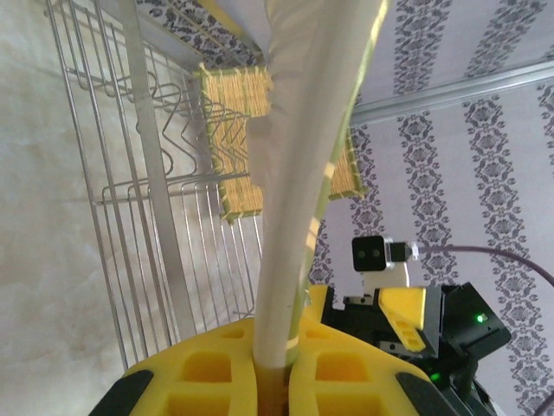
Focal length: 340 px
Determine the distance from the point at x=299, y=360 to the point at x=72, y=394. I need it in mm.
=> Straight line: 269 millimeters.
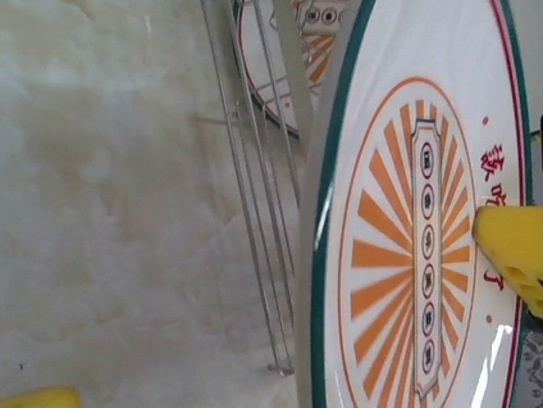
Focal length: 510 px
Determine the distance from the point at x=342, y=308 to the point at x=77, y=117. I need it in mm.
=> Straight line: 242 millimeters.
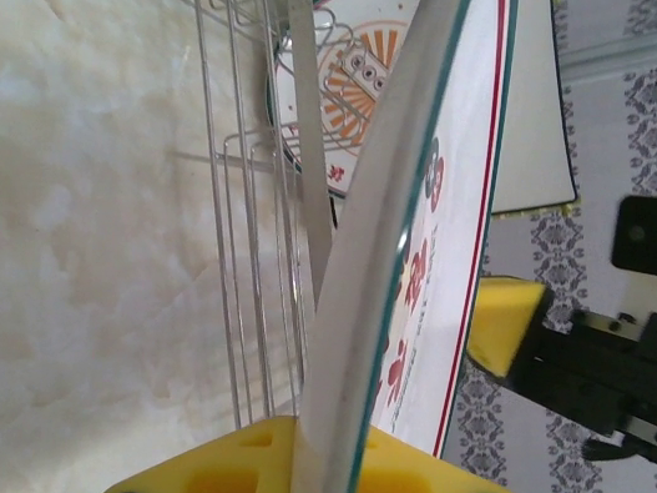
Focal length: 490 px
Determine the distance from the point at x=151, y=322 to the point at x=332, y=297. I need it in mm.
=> Straight line: 241 millimeters.
